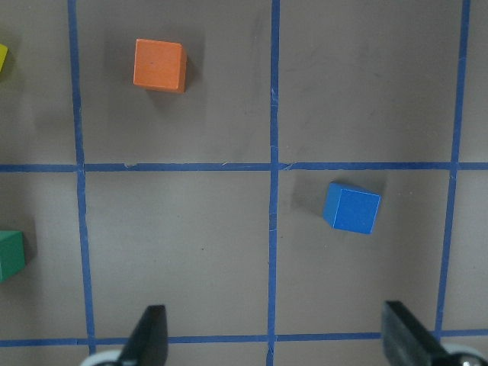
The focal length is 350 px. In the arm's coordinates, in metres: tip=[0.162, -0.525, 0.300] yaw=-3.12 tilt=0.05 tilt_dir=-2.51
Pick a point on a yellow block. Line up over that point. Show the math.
Yellow block: pixel (4, 49)
Where the gripper would land: (246, 207)
Offset right in the picture ~ -0.282 m
Offset up in the picture ~ 0.198 m
Picture right, in the arm's axes = (cos(yaw), sin(yaw)) = (cos(-3.12), sin(-3.12)) = (-1.000, -0.022)
Picture up, in the arm's axes = (-sin(yaw), cos(yaw)) = (0.022, -1.000)
Move = offset right * picture right + offset up * picture up = -0.282 * (-1.000, -0.022) + 0.198 * (0.022, -1.000) = (0.286, -0.192) m
Goal = tip + move = (0.162, -0.525) + (0.286, -0.192) = (0.448, -0.717) m
Length of the move = sqrt(0.286**2 + (-0.192)**2) = 0.344 m
Lined up to begin with (within 0.02 m)? 0.344 >= 0.02, so no
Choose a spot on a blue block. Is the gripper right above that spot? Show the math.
Blue block: pixel (351, 206)
Where the gripper would land: (246, 207)
Offset right in the picture ~ 0.122 m
Offset up in the picture ~ 0.006 m
Picture right, in the arm's axes = (cos(yaw), sin(yaw)) = (cos(-3.12), sin(-3.12)) = (-1.000, -0.022)
Picture up, in the arm's axes = (-sin(yaw), cos(yaw)) = (0.022, -1.000)
Move = offset right * picture right + offset up * picture up = 0.122 * (-1.000, -0.022) + 0.006 * (0.022, -1.000) = (-0.122, -0.009) m
Goal = tip + move = (0.162, -0.525) + (-0.122, -0.009) = (0.040, -0.534) m
Length of the move = sqrt((-0.122)**2 + (-0.009)**2) = 0.122 m
Lined up (within 0.02 m)? 0.122 >= 0.02, so no
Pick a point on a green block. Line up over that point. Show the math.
Green block: pixel (12, 259)
Where the gripper would land: (246, 207)
Offset right in the picture ~ -0.290 m
Offset up in the picture ~ -0.054 m
Picture right, in the arm's axes = (cos(yaw), sin(yaw)) = (cos(-3.12), sin(-3.12)) = (-1.000, -0.022)
Picture up, in the arm's axes = (-sin(yaw), cos(yaw)) = (0.022, -1.000)
Move = offset right * picture right + offset up * picture up = -0.290 * (-1.000, -0.022) + (-0.054) * (0.022, -1.000) = (0.289, 0.060) m
Goal = tip + move = (0.162, -0.525) + (0.289, 0.060) = (0.451, -0.465) m
Length of the move = sqrt(0.289**2 + 0.060**2) = 0.295 m
Lined up to begin with (within 0.02 m)? 0.295 >= 0.02, so no
